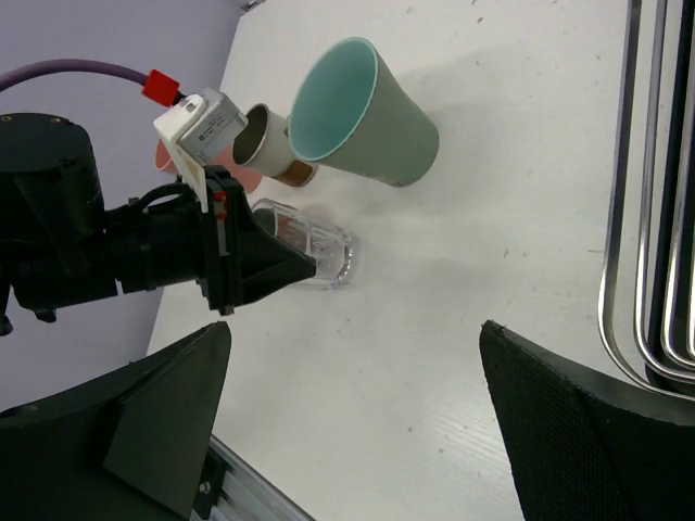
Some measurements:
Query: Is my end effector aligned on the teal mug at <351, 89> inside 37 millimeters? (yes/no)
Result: No
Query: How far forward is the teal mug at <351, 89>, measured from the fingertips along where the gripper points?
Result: 28.8 centimeters
